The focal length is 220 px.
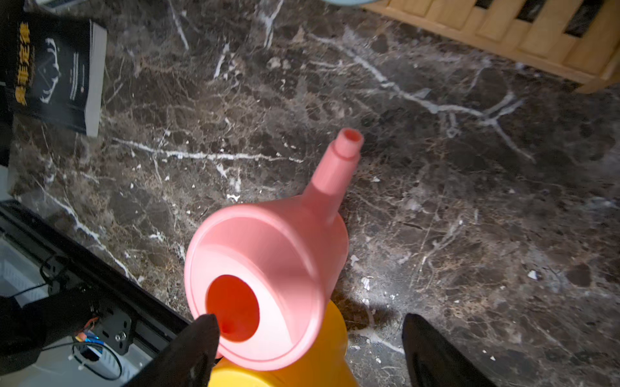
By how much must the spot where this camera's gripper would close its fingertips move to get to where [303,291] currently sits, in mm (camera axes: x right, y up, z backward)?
(-2, 3, -23)

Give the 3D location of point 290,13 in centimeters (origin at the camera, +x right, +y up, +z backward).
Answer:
(-1.8, 18.5, -23.2)

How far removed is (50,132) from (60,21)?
0.16m

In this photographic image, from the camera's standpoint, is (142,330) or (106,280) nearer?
(142,330)

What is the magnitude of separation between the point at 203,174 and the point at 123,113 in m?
0.16

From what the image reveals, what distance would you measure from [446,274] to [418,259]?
27mm

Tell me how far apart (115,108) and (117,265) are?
22.3 centimetres

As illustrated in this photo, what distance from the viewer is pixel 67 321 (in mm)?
315

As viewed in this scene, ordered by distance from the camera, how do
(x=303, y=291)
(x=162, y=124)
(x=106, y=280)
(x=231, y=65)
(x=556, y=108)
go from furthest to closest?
(x=106, y=280) → (x=162, y=124) → (x=231, y=65) → (x=556, y=108) → (x=303, y=291)

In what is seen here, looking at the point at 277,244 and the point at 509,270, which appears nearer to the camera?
the point at 277,244

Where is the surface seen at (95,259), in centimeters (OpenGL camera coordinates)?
(-35.2, -9.3, -36.0)

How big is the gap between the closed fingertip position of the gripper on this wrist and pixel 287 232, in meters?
0.04

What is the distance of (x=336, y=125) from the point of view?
22.6cm

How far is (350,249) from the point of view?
9.03 inches

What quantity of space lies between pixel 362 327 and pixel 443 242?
11.6cm

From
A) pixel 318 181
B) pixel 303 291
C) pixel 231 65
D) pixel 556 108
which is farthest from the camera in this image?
pixel 231 65

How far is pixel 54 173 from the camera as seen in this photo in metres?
0.37

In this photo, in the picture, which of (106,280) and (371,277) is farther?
(106,280)

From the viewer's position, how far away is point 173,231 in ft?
0.99

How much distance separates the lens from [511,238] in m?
0.19

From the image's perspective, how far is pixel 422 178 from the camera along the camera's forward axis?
20.5 centimetres

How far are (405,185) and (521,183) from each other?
0.09 m

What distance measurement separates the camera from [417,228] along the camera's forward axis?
0.21m

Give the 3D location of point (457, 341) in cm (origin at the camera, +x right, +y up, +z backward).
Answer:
(14.2, -12.6, -20.5)

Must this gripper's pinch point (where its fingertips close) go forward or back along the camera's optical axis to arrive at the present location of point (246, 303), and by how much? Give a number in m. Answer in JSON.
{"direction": "forward", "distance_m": 0.039}

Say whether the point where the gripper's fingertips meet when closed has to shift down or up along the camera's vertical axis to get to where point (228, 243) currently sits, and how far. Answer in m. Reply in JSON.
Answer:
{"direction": "up", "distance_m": 0.026}

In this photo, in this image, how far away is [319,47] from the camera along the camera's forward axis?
8.86 inches
